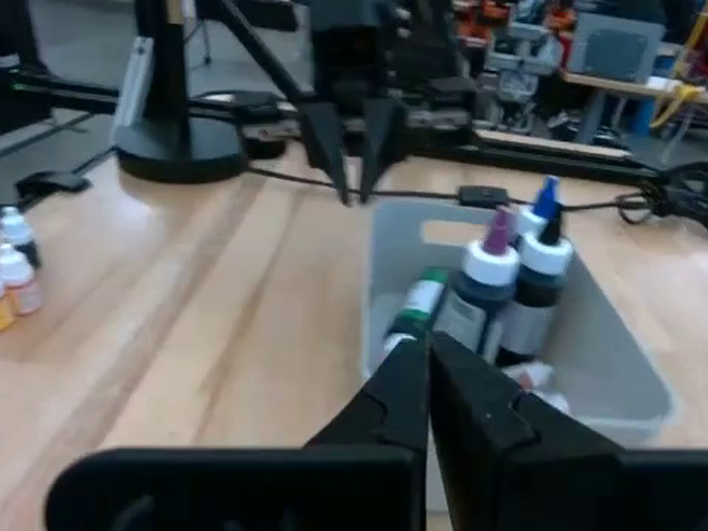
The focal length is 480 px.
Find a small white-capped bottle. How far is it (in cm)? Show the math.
Pixel: (15, 270)
Edges: (3, 243), (33, 312)
Apparent span = √((33 - 3)² + (312 - 243)²) = 75 px
Physical span ≈ 4.9 cm
Depth = focal length · physical span / apparent span = 480 · 4.9 / 75 = 31.4 cm
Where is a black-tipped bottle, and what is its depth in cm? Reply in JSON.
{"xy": [546, 250], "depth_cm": 27.5}
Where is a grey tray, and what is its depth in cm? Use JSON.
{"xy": [608, 381], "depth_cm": 25.9}
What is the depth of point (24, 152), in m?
2.453
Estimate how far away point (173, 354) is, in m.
0.303
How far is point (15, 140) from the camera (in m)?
2.514
